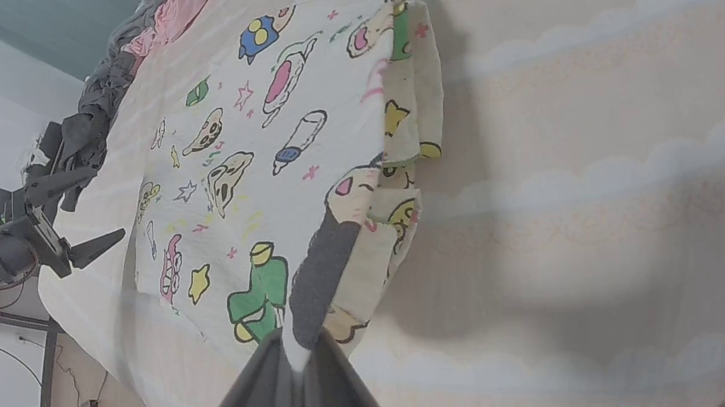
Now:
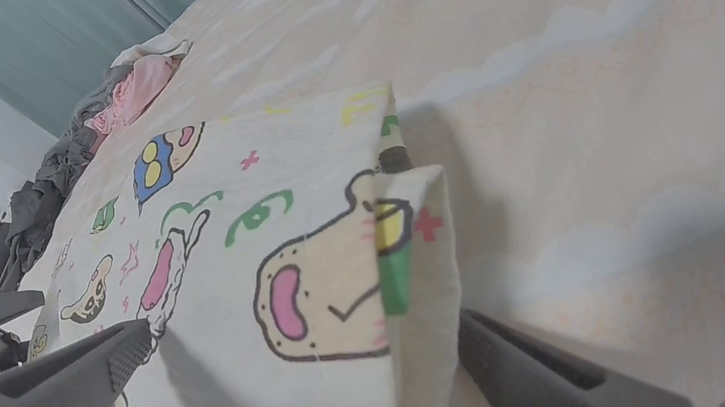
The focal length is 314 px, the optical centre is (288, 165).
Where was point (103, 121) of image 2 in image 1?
[141, 44]
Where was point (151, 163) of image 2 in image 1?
[258, 31]
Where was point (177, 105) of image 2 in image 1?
[228, 16]
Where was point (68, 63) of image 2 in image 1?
[80, 1]
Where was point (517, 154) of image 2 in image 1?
[474, 14]
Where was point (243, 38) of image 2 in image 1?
out of view
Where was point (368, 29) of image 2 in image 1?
out of view
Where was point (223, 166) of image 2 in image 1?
[321, 23]
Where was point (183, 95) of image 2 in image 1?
[233, 8]
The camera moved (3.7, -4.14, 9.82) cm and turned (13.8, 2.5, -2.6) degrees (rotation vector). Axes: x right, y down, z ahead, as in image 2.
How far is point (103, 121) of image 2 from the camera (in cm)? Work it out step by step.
Same point in image 1: (141, 44)
Lens distortion: too large to triangulate
Depth by eye ≈ 67.5 cm
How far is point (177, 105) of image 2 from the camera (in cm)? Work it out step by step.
Same point in image 1: (228, 16)
Lens distortion: too large to triangulate
Depth by eye ≈ 37.7 cm
